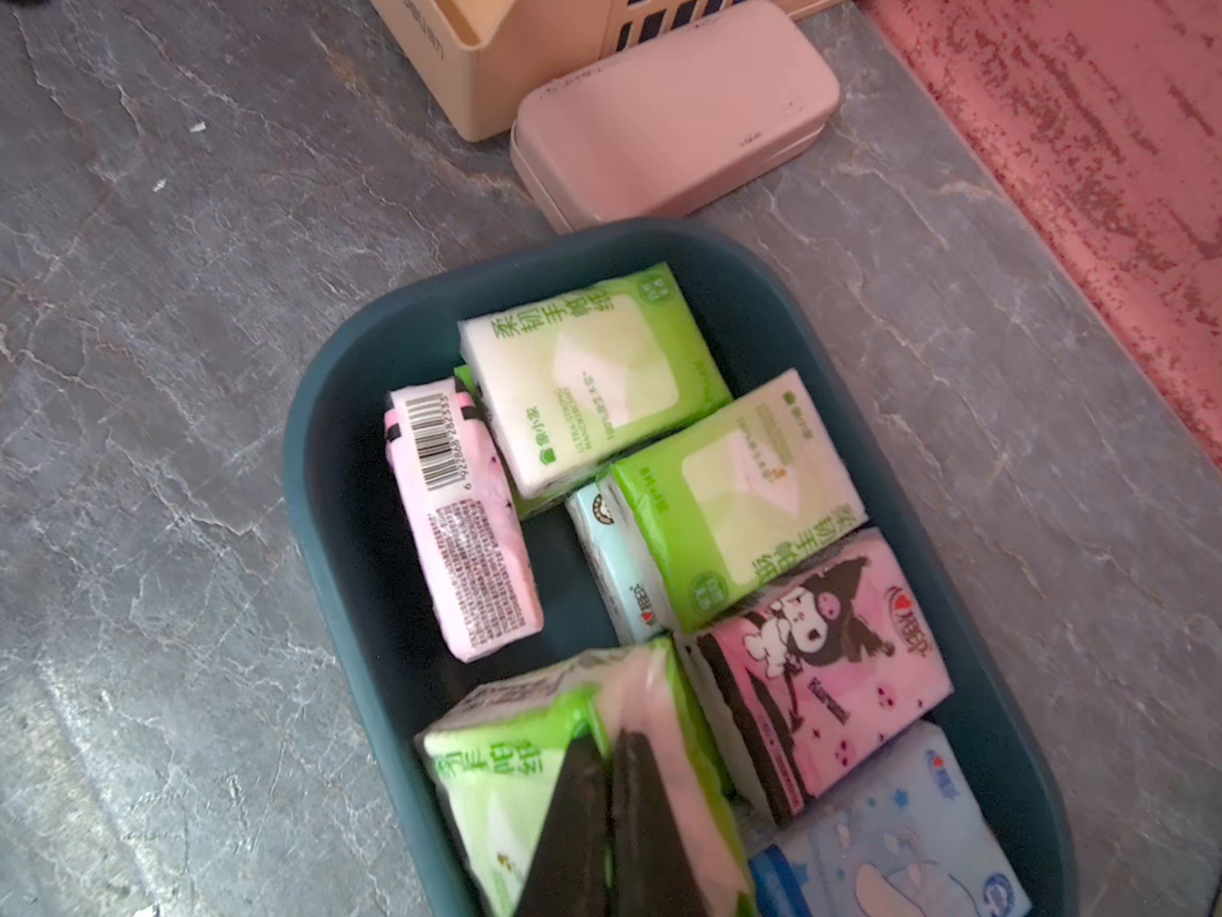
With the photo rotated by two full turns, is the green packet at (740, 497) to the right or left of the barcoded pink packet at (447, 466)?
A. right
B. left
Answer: A.
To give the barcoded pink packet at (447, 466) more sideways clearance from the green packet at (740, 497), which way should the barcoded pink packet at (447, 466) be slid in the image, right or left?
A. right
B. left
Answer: B.
